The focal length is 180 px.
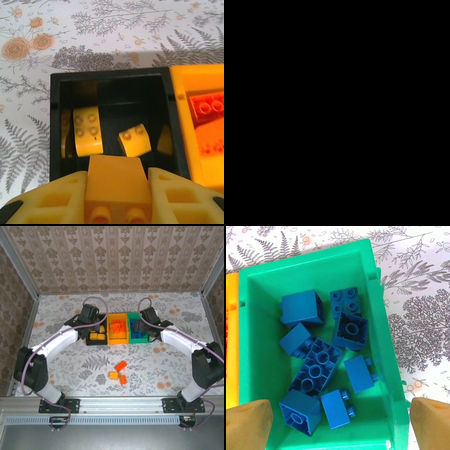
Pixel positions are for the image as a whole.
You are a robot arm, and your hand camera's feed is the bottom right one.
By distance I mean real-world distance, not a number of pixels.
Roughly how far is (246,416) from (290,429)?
12.8cm

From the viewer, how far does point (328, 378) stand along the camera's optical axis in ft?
0.600

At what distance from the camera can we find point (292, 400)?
164mm

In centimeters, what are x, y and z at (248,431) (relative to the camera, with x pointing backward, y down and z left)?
(-7.1, 3.7, 3.6)

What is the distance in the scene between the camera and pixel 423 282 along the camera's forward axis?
0.210 metres

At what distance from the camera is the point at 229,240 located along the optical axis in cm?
28.2

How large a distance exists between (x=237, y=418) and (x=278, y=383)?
0.361 ft

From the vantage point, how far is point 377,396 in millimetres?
191

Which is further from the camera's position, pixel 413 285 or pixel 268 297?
pixel 413 285

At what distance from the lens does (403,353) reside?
198mm

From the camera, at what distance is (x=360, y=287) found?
19.4 cm

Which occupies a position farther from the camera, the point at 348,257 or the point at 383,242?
the point at 383,242

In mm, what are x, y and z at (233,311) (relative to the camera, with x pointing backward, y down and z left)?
(-157, -23, 91)

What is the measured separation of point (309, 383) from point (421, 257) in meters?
0.195

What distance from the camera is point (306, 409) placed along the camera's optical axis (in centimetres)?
15.6

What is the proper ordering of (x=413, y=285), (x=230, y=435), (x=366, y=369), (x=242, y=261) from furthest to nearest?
(x=242, y=261) → (x=413, y=285) → (x=366, y=369) → (x=230, y=435)

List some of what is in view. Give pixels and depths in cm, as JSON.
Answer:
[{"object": "green plastic bin", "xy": [258, 343], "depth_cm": 15.8}]

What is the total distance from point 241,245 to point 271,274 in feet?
0.548
